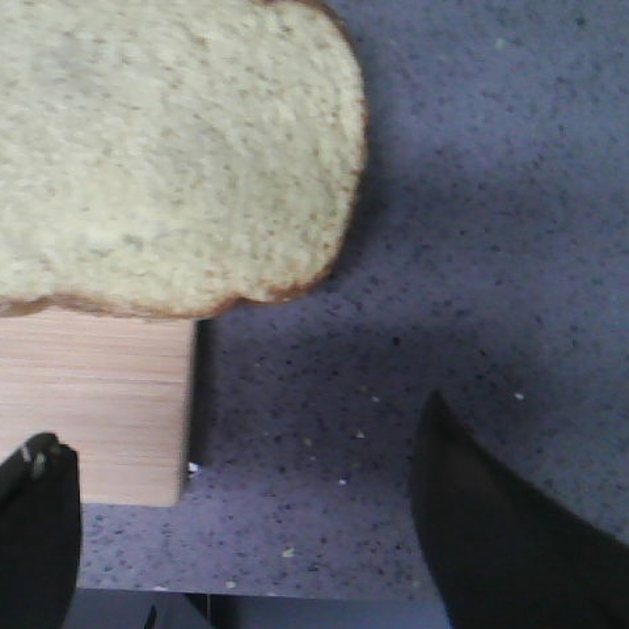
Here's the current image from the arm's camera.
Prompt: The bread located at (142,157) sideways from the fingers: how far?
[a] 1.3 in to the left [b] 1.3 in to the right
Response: a

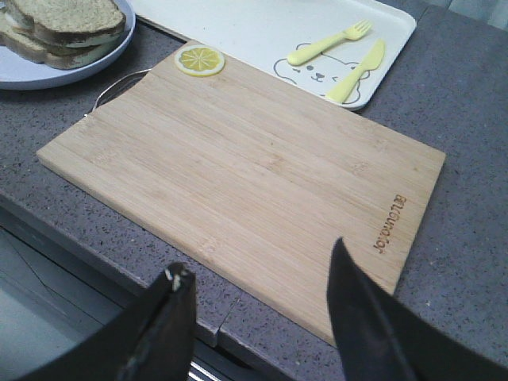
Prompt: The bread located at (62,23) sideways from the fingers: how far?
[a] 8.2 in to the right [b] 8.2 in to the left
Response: b

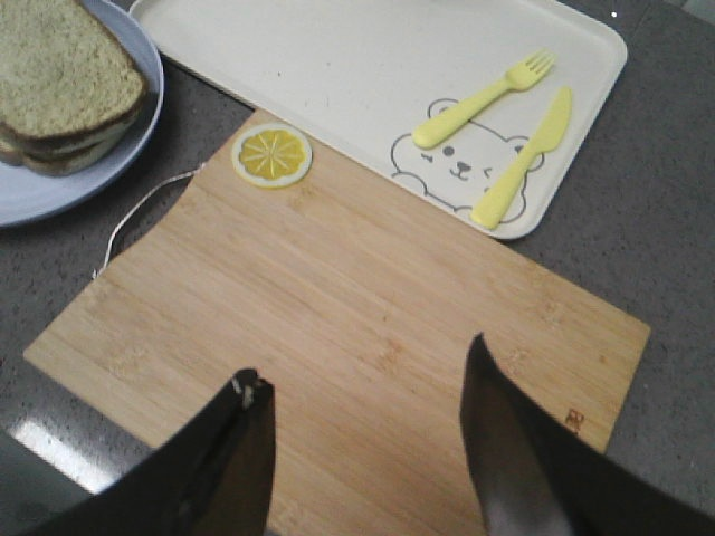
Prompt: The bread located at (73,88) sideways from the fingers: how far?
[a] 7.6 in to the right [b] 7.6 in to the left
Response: b

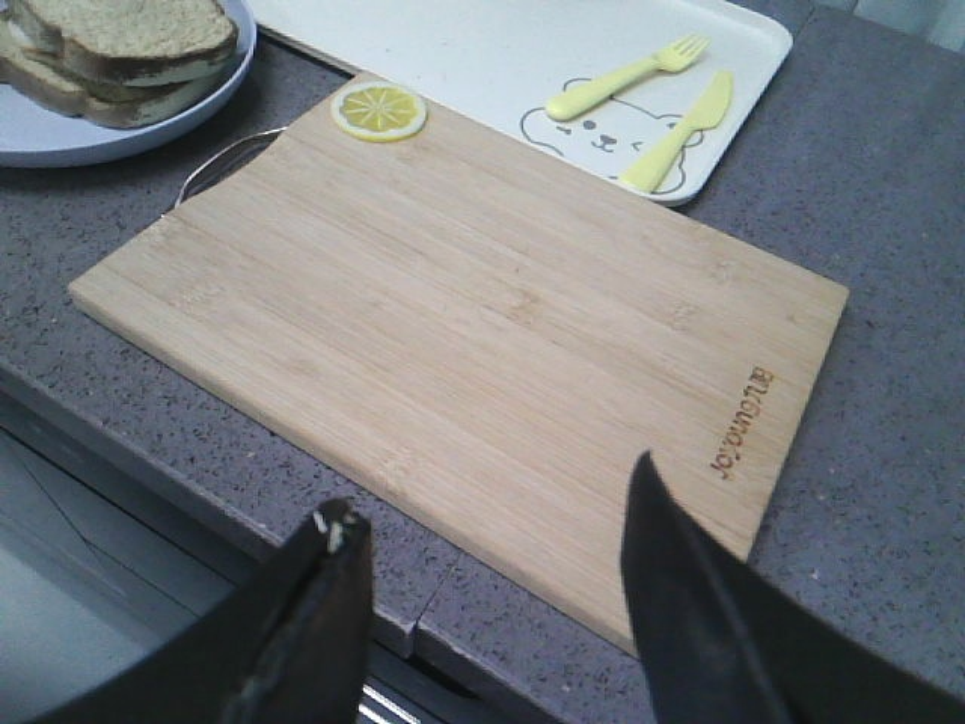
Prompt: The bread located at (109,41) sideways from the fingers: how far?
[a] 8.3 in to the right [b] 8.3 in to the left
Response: b

